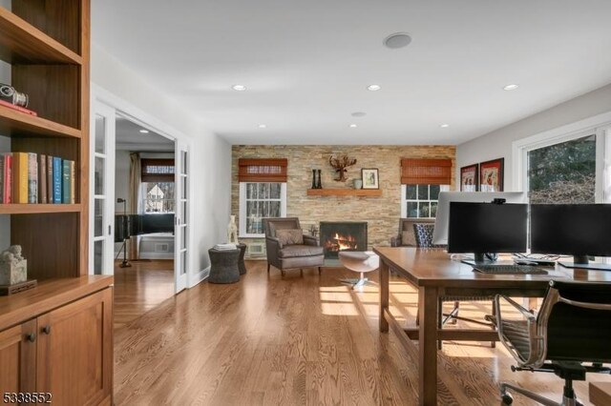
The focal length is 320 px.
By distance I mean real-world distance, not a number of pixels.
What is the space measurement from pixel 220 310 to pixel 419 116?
12.0 ft

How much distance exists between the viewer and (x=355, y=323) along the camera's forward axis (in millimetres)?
3197

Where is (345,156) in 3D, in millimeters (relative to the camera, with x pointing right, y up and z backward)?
(821, 959, -6539)

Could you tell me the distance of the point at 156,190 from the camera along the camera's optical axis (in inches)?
275

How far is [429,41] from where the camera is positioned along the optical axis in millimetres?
2393

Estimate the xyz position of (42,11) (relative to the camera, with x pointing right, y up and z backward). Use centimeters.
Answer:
(-146, 107, -176)

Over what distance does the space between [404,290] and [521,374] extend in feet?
7.38

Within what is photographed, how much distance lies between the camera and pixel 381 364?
2.37 m

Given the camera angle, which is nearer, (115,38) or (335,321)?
(115,38)

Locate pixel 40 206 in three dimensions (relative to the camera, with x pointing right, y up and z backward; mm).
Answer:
(-1267, -16, -1510)

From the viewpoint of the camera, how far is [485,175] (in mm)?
5547

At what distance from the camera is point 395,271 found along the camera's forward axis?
2.33 metres

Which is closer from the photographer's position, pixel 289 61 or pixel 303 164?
pixel 289 61

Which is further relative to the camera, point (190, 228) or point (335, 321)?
point (190, 228)

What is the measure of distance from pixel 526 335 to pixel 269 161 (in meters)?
5.48

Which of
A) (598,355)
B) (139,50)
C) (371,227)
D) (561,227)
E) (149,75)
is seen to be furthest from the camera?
(371,227)

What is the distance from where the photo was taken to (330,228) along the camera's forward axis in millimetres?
6609

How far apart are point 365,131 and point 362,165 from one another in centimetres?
129

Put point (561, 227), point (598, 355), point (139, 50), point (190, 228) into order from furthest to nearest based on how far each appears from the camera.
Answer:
point (190, 228) > point (139, 50) > point (561, 227) > point (598, 355)

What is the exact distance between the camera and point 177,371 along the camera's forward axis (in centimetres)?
226

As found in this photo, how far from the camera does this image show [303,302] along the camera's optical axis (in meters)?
3.87

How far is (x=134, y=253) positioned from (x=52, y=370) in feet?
19.2

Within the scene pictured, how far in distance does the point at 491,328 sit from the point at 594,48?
2.52 m
